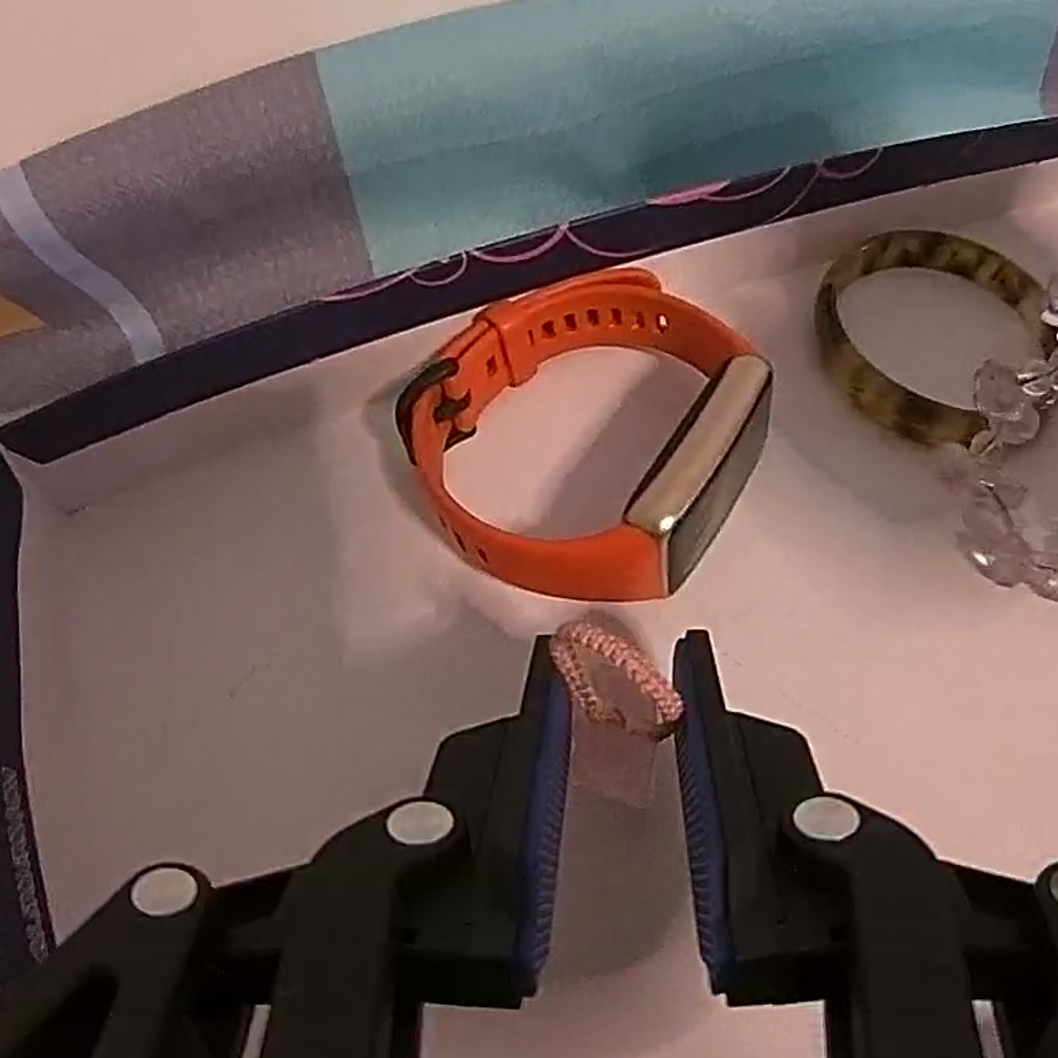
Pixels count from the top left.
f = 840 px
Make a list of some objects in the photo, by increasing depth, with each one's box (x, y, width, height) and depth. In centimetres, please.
- orange smart band: [396, 268, 376, 334]; 13.2 cm
- brown patterned bangle: [814, 230, 243, 216]; 16.2 cm

